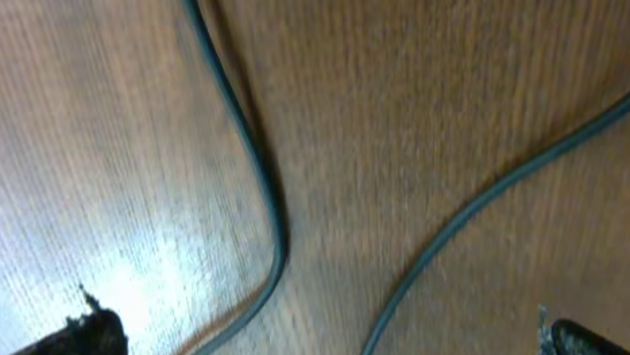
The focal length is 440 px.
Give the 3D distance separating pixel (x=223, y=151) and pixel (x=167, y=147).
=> 0.6 inches
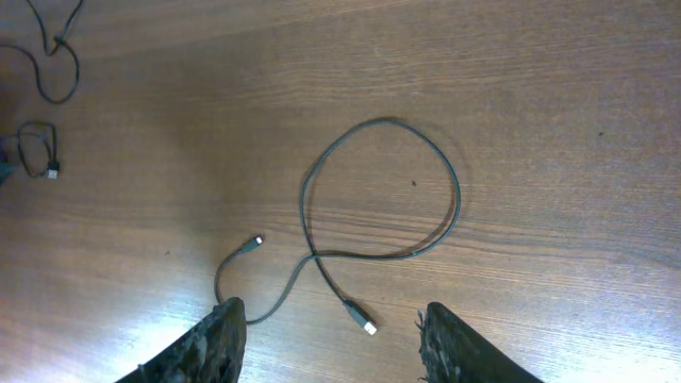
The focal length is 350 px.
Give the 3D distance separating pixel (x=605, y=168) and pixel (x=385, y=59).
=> 9.7 inches
